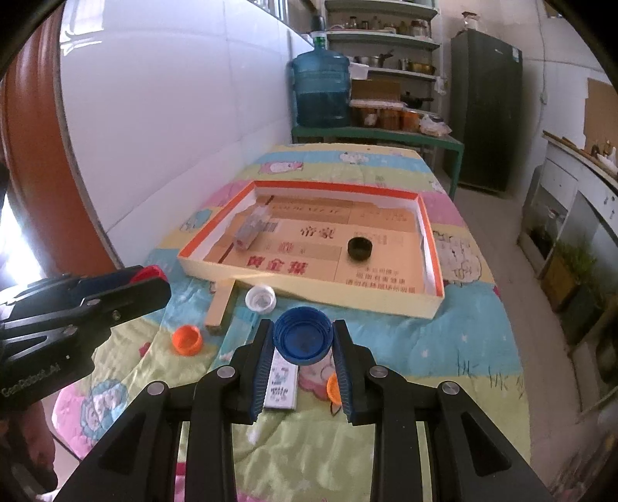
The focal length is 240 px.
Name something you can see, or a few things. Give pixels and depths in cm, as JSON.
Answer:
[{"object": "blue cap", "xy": [303, 335], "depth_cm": 12.1}]

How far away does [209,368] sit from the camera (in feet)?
0.629

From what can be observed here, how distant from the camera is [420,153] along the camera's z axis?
1533 mm

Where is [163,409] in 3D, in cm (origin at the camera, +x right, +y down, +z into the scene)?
(-4.5, 4.6, 5.5)

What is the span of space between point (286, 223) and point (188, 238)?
0.162 meters

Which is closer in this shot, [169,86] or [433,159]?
[169,86]

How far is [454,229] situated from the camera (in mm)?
328

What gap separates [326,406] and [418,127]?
117.7 centimetres

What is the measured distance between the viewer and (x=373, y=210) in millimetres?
369

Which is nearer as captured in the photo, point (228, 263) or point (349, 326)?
point (349, 326)

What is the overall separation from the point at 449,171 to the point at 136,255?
95.88 inches

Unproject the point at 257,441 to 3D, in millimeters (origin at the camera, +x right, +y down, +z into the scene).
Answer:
(-36, 134, 141)

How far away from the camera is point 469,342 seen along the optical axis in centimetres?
18.6

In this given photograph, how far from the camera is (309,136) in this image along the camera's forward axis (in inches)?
39.73

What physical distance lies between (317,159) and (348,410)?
0.626 meters

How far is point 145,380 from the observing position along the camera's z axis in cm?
17.4

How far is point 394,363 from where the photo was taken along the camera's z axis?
0.602 ft

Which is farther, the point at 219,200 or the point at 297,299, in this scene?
the point at 219,200
